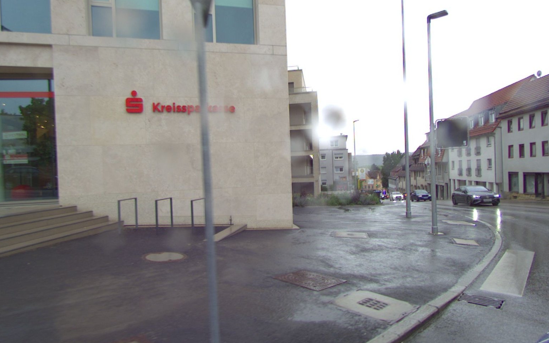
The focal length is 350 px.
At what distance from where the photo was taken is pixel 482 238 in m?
9.40

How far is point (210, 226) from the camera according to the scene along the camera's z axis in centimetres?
957

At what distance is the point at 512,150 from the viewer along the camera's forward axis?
40.0m

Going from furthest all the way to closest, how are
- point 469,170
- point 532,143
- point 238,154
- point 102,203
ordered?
1. point 469,170
2. point 532,143
3. point 238,154
4. point 102,203

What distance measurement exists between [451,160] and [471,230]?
52690 mm

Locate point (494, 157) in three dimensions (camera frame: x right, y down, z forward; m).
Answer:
(26.71, -1.68, 44.14)

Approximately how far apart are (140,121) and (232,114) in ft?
8.36

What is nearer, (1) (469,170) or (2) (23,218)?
(2) (23,218)

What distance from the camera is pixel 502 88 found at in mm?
49632

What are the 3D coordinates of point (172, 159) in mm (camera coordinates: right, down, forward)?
(-2832, -324, 9638)

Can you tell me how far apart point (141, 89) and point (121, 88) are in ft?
1.63

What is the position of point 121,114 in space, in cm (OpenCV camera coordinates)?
(-410, -147, 926)

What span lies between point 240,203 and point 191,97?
10.6 feet

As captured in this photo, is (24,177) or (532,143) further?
(532,143)

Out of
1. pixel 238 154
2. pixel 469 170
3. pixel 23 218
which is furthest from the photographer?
pixel 469 170

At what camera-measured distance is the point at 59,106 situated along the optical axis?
8.84m

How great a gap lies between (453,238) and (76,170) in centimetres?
988

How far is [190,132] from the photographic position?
9.79 m

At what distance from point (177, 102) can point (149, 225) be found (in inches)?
131

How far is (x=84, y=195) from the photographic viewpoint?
8.94 metres

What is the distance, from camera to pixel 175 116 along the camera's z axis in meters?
9.67

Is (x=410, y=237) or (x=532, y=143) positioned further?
(x=532, y=143)

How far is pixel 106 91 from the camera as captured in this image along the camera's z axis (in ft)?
30.1
